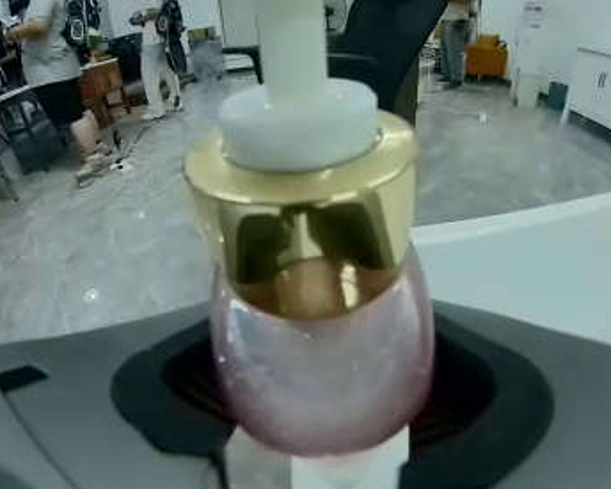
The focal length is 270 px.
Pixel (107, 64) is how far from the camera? About 2.41 m from the camera.
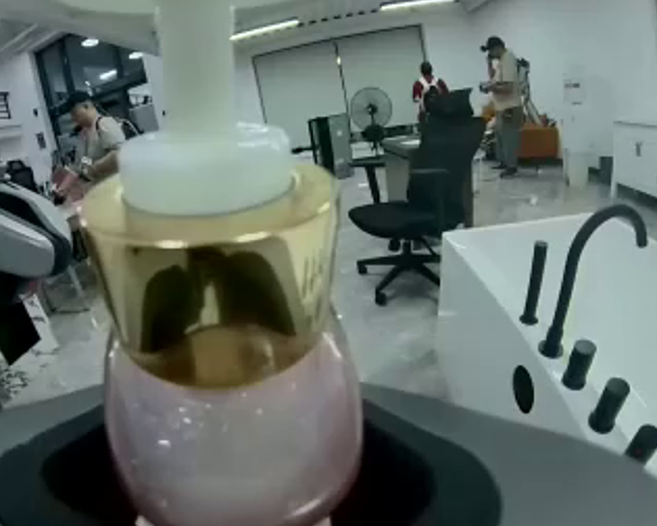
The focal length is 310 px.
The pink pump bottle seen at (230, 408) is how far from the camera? About 0.05 m from the camera.
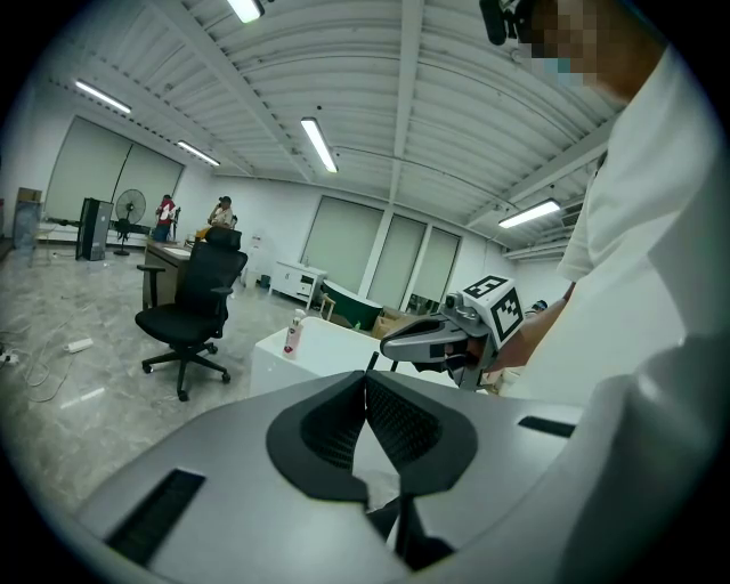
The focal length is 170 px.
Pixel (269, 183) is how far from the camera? About 3.66 m from the camera.
